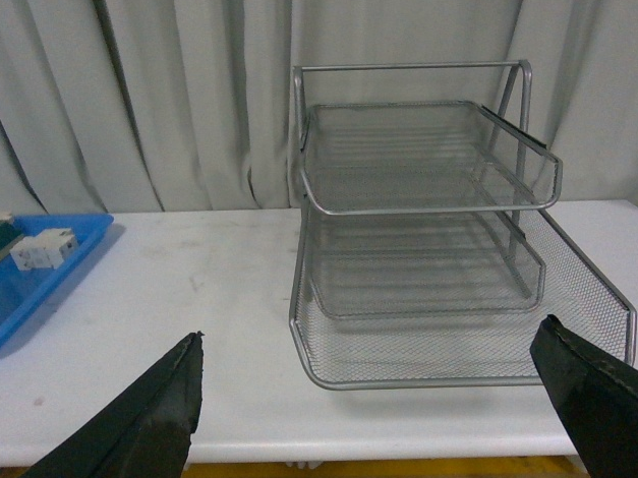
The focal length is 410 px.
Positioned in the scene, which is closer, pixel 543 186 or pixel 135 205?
pixel 543 186

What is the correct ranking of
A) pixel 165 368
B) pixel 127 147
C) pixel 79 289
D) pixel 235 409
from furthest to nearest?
pixel 127 147 > pixel 79 289 > pixel 235 409 > pixel 165 368

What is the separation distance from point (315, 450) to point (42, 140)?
643 mm

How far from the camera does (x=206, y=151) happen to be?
0.66m

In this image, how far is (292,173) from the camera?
0.69 meters

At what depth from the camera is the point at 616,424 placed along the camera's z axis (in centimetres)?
7.5

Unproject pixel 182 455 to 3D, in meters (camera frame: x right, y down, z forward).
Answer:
(-0.029, 0.046, 0.085)

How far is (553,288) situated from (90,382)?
47.8 cm

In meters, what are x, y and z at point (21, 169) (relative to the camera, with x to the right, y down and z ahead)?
(-0.516, -0.121, 0.698)

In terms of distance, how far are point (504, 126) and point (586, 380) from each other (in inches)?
18.83

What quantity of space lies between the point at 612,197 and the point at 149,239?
80.6 cm

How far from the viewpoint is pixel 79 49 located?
1.888 ft

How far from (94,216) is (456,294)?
1.893 feet

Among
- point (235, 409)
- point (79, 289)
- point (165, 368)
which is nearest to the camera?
point (165, 368)

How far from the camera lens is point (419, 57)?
2.052 feet

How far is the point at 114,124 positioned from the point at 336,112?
14.01 inches

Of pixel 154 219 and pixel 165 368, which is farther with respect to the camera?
pixel 154 219

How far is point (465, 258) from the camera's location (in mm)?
577

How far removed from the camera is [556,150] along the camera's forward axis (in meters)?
0.67

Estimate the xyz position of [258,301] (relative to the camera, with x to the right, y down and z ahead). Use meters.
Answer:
(-0.078, 0.081, 0.524)

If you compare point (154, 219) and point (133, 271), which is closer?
point (133, 271)

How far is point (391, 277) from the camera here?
54.9 centimetres

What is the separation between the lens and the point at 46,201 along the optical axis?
2.374 feet
